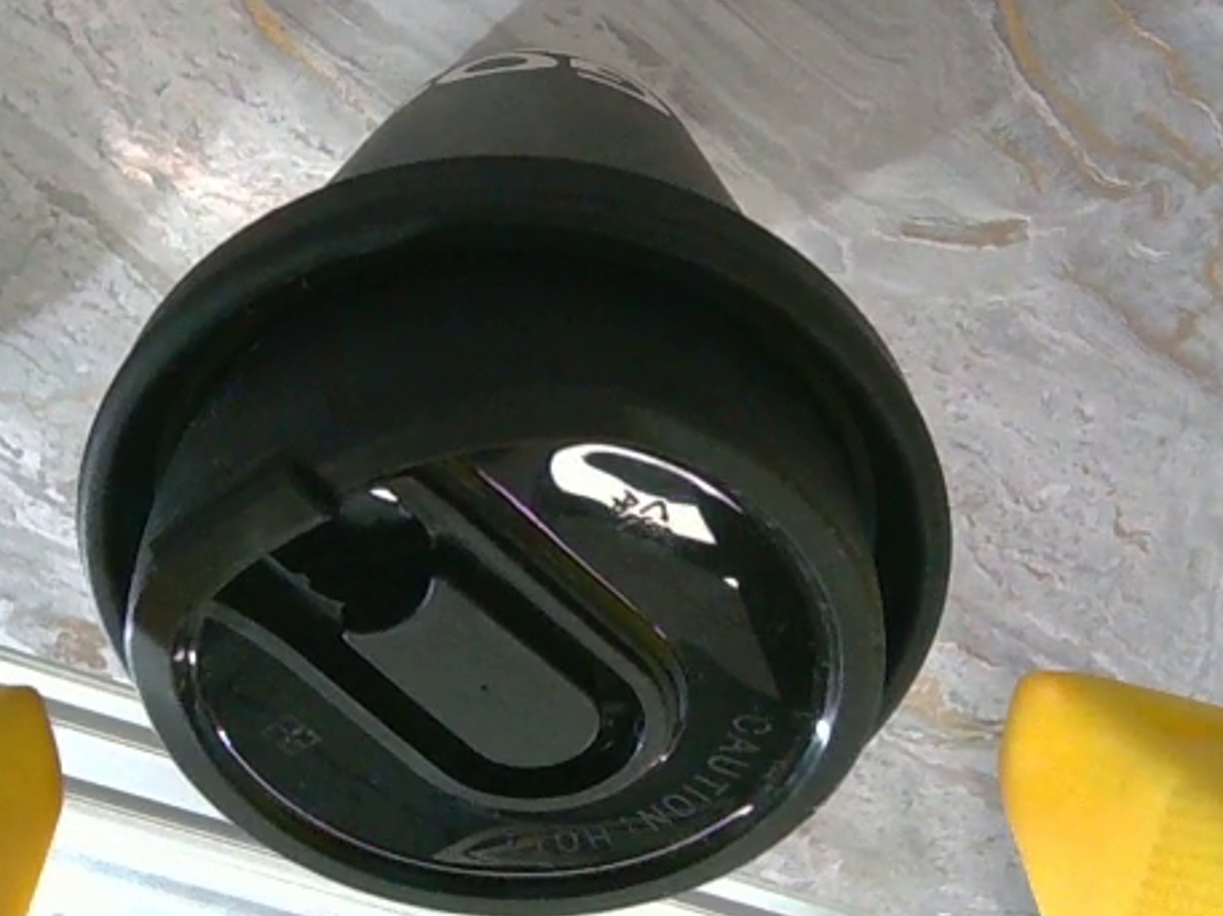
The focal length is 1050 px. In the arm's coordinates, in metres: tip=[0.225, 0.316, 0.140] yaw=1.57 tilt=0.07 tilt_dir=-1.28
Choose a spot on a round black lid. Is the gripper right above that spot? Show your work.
Round black lid: at (512, 579)
Where the gripper would land: (534, 698)
Offset right in the image: about -0.002 m
Offset up in the image: about 0.014 m
Image right, in the arm's axes = (cos(yaw), sin(yaw)) = (cos(1.57), sin(1.57)) = (0.001, 1.000)
Image up, in the arm's axes = (-sin(yaw), cos(yaw)) = (-1.000, 0.001)
Move = offset right * image right + offset up * image up = -0.002 * (0.001, 1.000) + 0.014 * (-1.000, 0.001) = (-0.014, -0.002) m
Target = tip + move = (0.225, 0.316) + (-0.014, -0.002) = (0.211, 0.314) m
Length of the move = sqrt((-0.014)^2 + (-0.002)^2) = 0.014 m
Lined up (within 0.02 m)? 0.014 < 0.02, so yes
